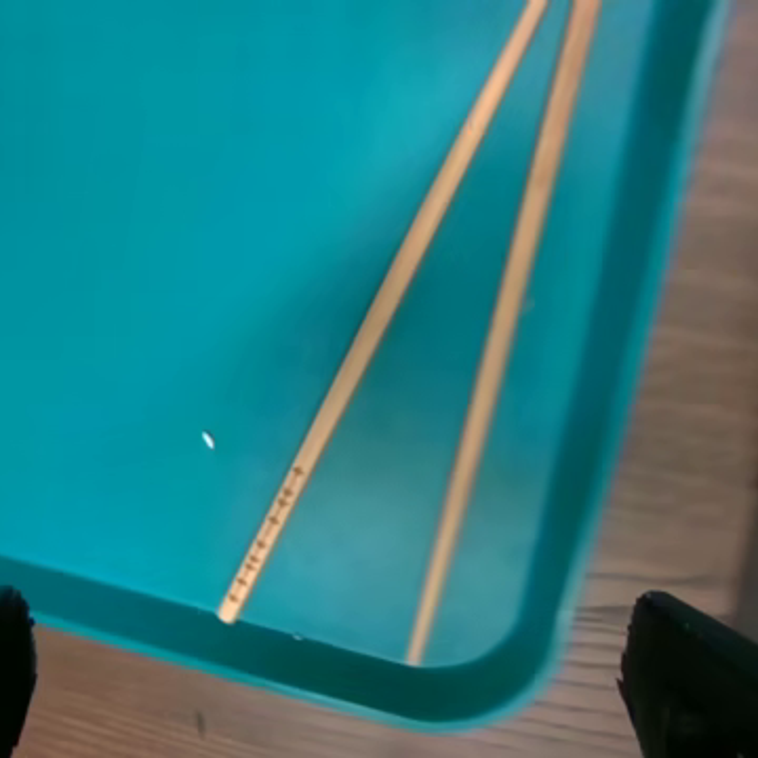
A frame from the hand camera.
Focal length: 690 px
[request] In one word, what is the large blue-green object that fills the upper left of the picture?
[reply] Tray
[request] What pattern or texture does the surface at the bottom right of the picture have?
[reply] Wood grain
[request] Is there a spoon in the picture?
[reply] No, there isn't
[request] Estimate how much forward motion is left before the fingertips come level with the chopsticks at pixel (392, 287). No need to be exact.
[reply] about 13 cm
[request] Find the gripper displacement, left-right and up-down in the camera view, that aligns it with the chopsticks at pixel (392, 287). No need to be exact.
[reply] 2 cm right; 1 cm up
